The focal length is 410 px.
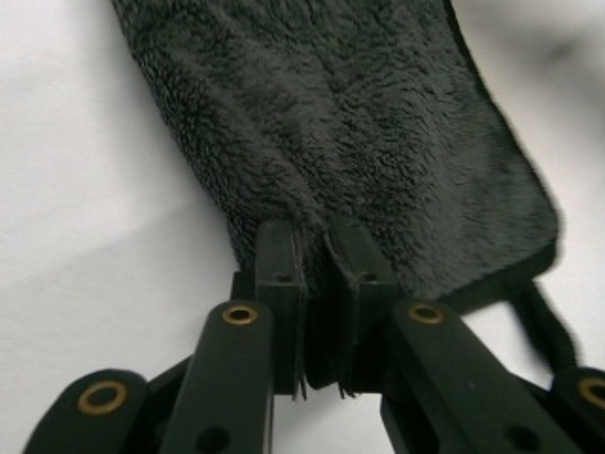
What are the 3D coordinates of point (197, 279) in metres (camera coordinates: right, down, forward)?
(-0.032, 0.016, 0.121)

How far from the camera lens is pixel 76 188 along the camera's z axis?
4.57 inches

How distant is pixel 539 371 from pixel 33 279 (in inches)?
7.27

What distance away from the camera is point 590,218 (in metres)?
0.21

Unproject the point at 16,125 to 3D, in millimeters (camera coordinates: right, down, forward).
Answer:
(-87, -31, 116)

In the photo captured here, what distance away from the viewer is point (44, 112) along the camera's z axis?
0.12m

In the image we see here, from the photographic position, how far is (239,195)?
113 mm

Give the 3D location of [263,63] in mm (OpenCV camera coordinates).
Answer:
(-14, -57, 142)

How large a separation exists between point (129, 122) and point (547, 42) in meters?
0.27

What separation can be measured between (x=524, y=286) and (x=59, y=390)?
6.82 inches

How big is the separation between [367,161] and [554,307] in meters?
0.11

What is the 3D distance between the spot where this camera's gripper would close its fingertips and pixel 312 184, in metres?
0.03

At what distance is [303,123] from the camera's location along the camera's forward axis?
0.14 metres

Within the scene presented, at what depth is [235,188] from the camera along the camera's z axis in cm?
11.4

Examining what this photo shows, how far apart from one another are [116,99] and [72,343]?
0.264ft

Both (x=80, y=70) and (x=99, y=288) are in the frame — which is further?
(x=80, y=70)

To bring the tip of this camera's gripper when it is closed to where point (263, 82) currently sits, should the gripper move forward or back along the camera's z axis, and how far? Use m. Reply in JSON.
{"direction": "forward", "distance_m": 0.026}

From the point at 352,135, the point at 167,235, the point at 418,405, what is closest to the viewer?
the point at 418,405

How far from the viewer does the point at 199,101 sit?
120 mm

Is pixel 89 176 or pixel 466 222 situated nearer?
pixel 89 176

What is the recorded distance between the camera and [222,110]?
0.12 m

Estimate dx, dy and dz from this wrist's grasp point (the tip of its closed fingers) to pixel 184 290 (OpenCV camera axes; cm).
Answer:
(-3.5, 1.2, 0.5)

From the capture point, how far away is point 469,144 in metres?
0.18

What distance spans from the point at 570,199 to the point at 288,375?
0.19m

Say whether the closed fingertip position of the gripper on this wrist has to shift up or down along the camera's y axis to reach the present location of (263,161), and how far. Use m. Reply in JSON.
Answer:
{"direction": "up", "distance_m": 0.026}

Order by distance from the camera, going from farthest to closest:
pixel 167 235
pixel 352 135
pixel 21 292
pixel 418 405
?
pixel 352 135, pixel 167 235, pixel 21 292, pixel 418 405

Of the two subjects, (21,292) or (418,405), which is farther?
(21,292)
